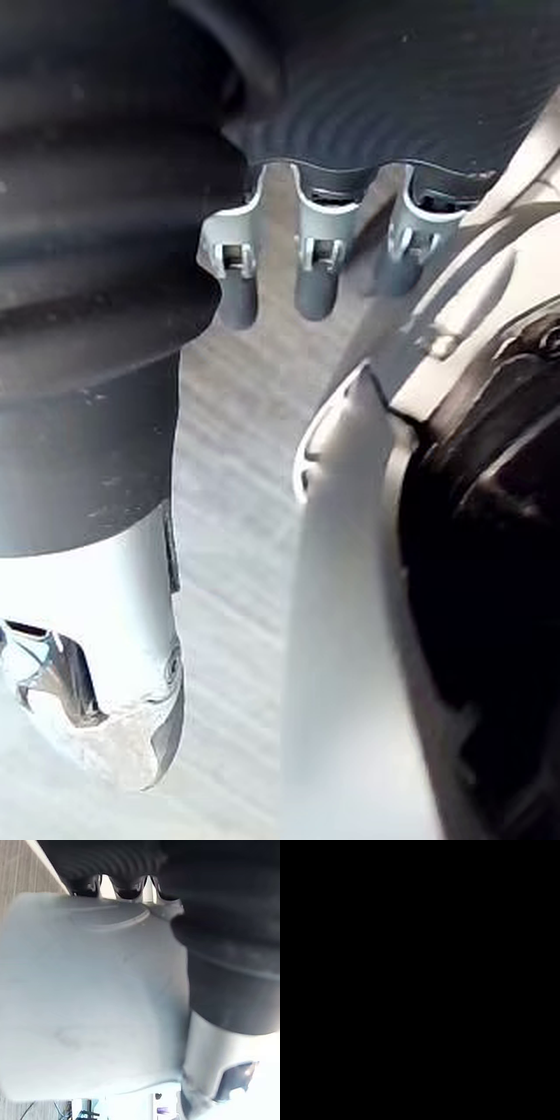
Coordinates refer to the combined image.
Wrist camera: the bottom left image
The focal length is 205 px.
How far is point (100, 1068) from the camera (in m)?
0.08
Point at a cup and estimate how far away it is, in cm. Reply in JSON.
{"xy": [82, 1018], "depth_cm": 7.7}
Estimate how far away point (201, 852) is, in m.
0.05
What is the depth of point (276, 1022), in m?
0.06
